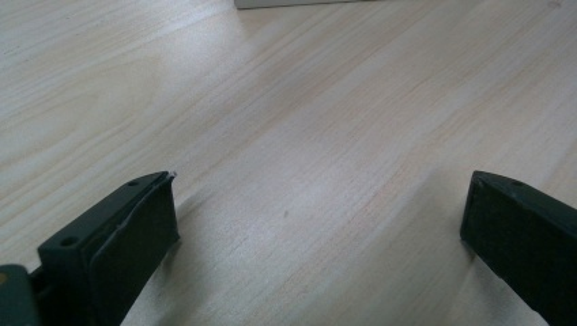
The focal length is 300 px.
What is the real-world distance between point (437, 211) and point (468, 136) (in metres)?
0.04

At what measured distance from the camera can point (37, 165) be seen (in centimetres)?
11.0

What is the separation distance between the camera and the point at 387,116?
12.0 centimetres

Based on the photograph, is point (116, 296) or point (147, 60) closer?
point (116, 296)

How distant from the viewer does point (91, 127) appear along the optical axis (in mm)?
117

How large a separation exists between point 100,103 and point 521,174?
0.17m

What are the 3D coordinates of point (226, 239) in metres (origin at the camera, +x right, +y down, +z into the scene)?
(-0.021, 0.025, 0.098)

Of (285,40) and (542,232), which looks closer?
(542,232)

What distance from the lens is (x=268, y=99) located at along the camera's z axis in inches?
4.86

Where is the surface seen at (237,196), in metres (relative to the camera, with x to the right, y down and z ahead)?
(-0.018, 0.012, 0.105)

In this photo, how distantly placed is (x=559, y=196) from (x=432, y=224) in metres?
0.05

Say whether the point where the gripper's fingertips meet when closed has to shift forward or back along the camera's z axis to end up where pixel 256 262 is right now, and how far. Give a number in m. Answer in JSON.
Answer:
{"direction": "back", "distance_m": 0.019}

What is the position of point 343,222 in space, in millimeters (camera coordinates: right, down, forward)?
(19, 20, 101)

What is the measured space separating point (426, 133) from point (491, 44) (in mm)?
65

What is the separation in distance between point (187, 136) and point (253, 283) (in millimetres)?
61

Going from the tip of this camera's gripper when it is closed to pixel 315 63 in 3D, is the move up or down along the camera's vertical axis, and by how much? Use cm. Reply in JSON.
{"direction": "up", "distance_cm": 5.3}

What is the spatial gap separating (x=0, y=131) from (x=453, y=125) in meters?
0.18

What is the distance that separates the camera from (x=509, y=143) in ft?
0.38

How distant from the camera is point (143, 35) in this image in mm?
140

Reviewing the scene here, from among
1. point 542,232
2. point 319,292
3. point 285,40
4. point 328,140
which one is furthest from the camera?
point 285,40

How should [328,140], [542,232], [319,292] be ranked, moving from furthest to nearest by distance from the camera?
[328,140] → [319,292] → [542,232]

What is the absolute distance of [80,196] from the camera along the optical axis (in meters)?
0.10

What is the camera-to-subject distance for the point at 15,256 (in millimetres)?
95

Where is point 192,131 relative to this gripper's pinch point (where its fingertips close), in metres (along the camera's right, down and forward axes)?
(-0.048, -0.020, 0.003)

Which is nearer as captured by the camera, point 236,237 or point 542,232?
point 542,232

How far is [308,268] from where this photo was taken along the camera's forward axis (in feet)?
0.31

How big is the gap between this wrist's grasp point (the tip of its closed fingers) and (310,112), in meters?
0.03
